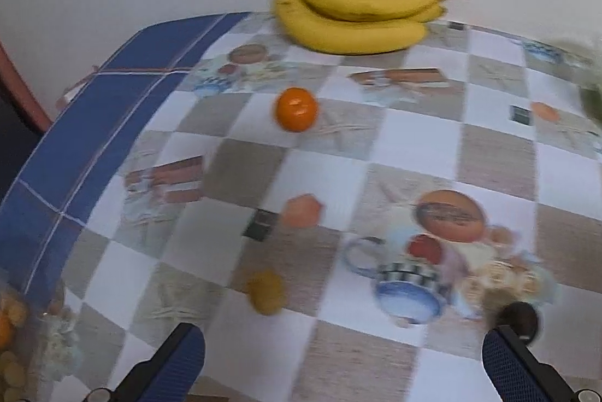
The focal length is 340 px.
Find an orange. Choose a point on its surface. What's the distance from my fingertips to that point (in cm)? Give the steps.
Where the fingertips would meet: at (340, 314), depth ≈ 13.1 cm
Orange: at (296, 107), depth ≈ 25.1 cm
Ahead = object depth − fingertip depth = 25.1 − 13.1 = 12.0 cm
Right of the fingertips ≈ -3.4 cm
Down from the fingertips ≈ -12.9 cm
Total distance = √(ahead² + right² + down²) = √(12.0² + (-3.4)² + (-12.9)²) = 17.9 cm
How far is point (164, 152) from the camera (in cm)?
28.6
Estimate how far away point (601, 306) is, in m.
0.179
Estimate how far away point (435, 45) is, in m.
0.326
